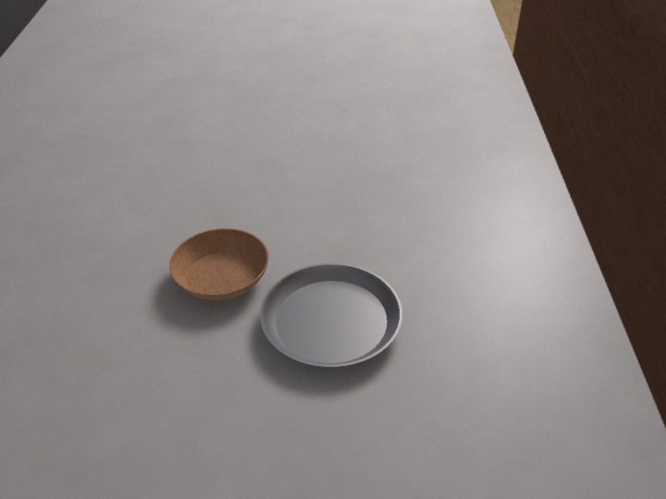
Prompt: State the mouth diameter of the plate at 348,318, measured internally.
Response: about 13.5cm

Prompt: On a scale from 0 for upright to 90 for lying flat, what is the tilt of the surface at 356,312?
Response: about 90 degrees

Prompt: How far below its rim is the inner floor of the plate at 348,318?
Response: about 1.3cm

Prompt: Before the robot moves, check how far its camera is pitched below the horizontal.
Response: about 41 degrees

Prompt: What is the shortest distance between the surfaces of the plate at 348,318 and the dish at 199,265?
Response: about 1.5cm

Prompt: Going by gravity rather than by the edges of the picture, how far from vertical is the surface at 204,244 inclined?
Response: about 34 degrees

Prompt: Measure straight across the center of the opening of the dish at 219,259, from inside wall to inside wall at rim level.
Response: about 10.0cm

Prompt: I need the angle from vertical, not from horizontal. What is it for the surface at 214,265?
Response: about 90 degrees

